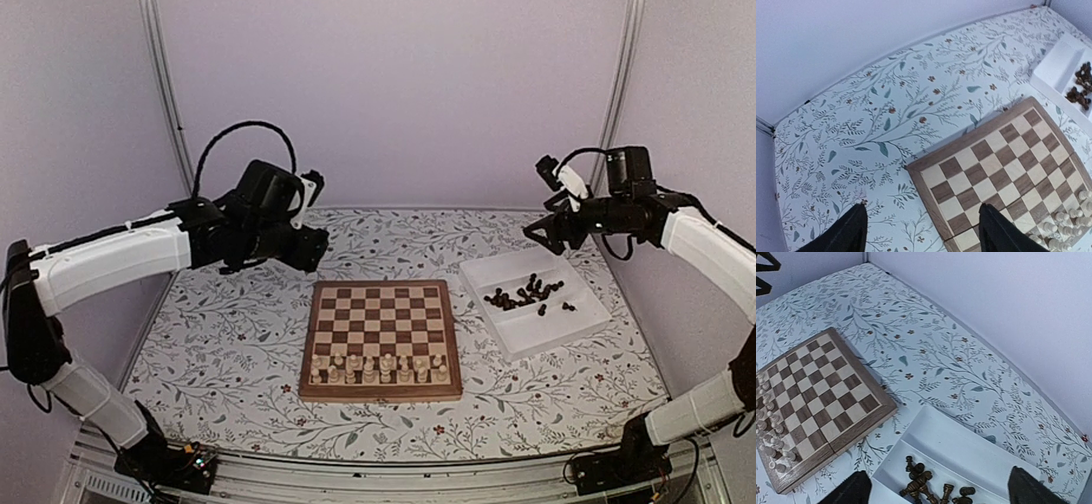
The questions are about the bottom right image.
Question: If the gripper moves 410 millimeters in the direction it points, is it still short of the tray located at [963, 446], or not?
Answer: No

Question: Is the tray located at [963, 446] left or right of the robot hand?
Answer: Right

